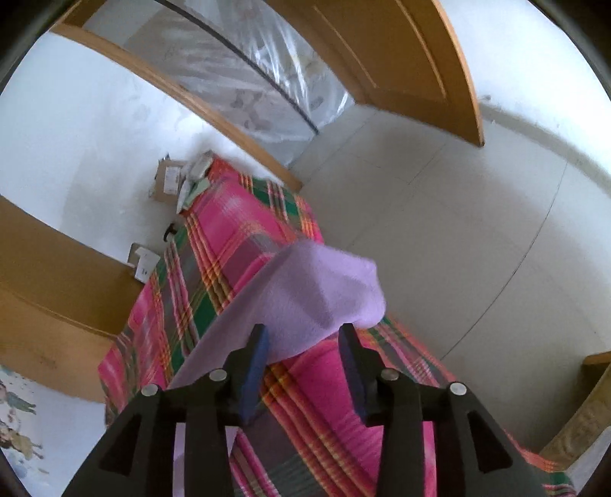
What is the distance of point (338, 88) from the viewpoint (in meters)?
1.319

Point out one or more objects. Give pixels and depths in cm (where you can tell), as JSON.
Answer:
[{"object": "wooden door", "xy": [405, 57]}, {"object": "pale tiled floor", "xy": [458, 214], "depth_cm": 75.1}]

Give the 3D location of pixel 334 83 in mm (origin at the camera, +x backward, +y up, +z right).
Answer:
(-1283, 1317, 221)

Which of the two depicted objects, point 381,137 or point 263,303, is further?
point 381,137

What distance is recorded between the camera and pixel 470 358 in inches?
22.38

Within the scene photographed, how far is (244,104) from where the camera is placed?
116.7 centimetres

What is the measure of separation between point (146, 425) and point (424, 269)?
0.885 metres

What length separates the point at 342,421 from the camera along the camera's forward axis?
0.106 metres

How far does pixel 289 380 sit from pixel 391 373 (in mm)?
80

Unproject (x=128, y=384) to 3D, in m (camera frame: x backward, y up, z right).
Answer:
(-0.359, -0.253, -0.382)

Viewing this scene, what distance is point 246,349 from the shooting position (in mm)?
95

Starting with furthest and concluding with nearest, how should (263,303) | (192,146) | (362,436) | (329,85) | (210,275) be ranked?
1. (329,85)
2. (192,146)
3. (210,275)
4. (263,303)
5. (362,436)

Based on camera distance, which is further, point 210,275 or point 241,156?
point 241,156

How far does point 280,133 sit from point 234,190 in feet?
4.381

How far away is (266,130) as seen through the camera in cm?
133.3

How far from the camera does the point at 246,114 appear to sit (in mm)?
1211

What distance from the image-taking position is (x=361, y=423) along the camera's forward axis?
10.0cm

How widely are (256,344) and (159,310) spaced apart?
0.316m
